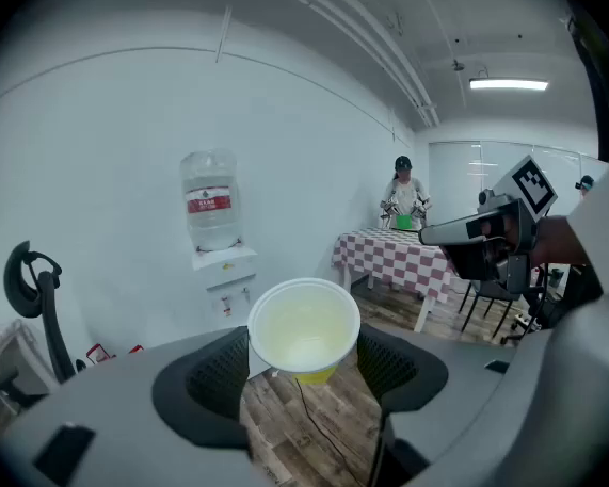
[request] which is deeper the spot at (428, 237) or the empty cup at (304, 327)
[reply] spot at (428, 237)
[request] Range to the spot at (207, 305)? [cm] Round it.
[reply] 61
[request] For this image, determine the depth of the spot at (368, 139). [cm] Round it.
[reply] 158
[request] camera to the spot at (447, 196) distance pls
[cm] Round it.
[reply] 251
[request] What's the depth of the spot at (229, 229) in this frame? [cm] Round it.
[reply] 69
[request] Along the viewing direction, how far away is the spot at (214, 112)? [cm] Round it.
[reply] 68
